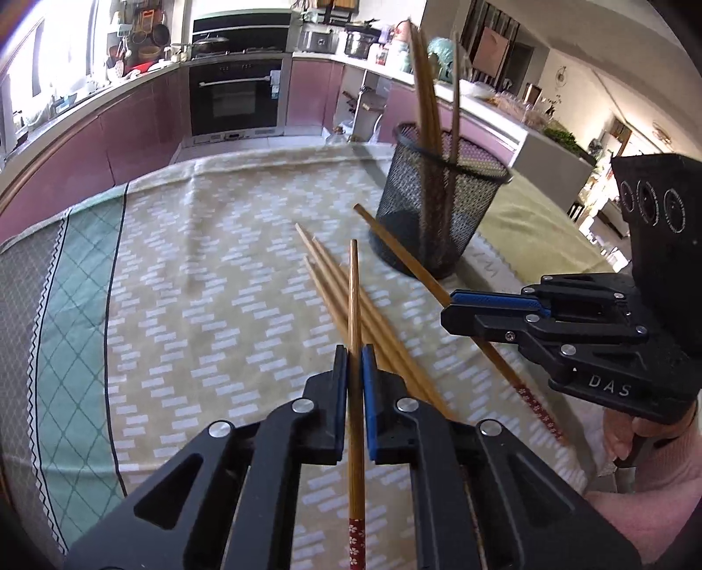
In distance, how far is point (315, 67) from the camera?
164.8 centimetres

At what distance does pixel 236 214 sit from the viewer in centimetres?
21.6

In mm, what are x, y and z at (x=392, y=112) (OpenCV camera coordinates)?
(197, -848, 1136)

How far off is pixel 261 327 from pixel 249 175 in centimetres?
17.3

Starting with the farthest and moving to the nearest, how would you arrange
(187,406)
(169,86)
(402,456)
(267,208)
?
(169,86), (267,208), (187,406), (402,456)

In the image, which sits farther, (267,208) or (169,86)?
(169,86)

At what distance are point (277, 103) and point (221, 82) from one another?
0.525 m

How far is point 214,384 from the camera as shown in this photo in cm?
12.6

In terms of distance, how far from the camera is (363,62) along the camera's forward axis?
122.4cm

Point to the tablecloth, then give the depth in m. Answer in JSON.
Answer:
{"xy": [197, 285], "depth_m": 0.163}

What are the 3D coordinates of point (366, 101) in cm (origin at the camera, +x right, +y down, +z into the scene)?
(8.4, -113.9, 140.6)

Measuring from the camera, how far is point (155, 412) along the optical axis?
105 millimetres

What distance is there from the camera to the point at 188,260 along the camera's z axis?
173 millimetres

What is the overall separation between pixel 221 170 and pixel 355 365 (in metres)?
0.239

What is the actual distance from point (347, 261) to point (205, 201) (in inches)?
5.66

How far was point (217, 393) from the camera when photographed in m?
0.123

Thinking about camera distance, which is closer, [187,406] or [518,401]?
[187,406]

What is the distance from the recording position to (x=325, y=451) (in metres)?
0.067
